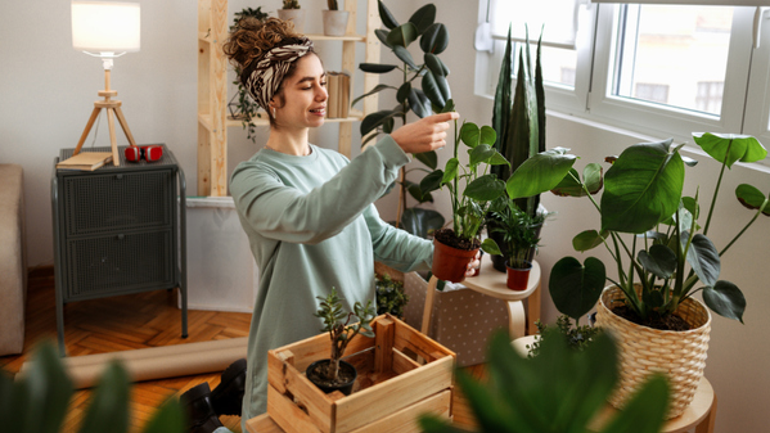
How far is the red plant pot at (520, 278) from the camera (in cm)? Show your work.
Edge pixels: (518, 268), (518, 291)
Real size ≈ 7.2 cm
Size in the image = 291 - 268 = 23 px
Focal length ≈ 720 px
Depth = focal length * real size / size in the image = 720 * 7.2 / 23 = 225.4 cm
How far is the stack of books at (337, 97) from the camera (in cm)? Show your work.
Edge pixels: (338, 72), (339, 117)
Real size ≈ 22.3 cm
Size in the image = sqrt((339 - 338)^2 + (117 - 72)^2) = 45 px
Depth = focal length * real size / size in the image = 720 * 22.3 / 45 = 356.8 cm
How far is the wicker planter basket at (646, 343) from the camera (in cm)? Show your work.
Edge pixels: (615, 285), (615, 407)
Real size ≈ 27.0 cm
Size in the image = 407 - 285 = 122 px
Depth = focal length * real size / size in the image = 720 * 27.0 / 122 = 159.3 cm
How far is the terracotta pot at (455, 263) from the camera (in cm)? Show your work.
Edge pixels: (432, 259), (475, 267)
Real size ≈ 11.2 cm
Size in the image = sqrt((475 - 432)^2 + (267 - 259)^2) = 44 px
Depth = focal length * real size / size in the image = 720 * 11.2 / 44 = 183.3 cm
